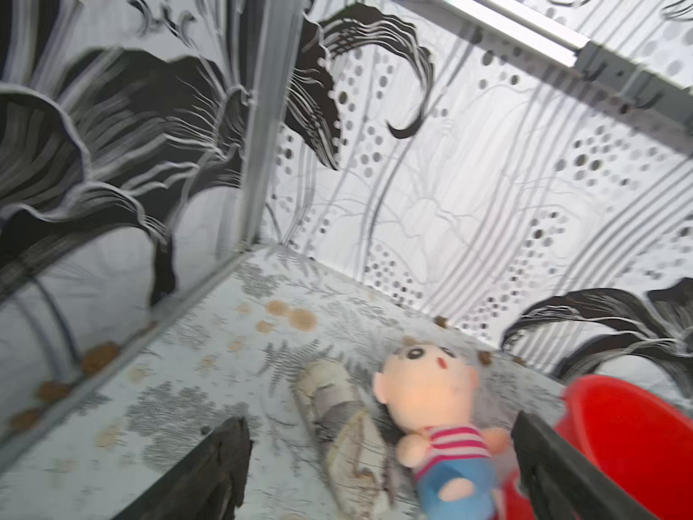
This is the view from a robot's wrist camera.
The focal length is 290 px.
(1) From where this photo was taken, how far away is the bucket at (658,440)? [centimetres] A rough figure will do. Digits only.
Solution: 28
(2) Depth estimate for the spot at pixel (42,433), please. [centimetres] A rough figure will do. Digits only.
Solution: 27
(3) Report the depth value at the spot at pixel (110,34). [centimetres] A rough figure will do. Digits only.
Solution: 25
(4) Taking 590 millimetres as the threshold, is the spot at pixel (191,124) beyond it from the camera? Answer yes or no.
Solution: no
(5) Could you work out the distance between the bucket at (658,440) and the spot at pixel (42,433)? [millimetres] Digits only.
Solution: 590
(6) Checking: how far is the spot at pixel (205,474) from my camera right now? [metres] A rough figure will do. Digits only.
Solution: 0.08
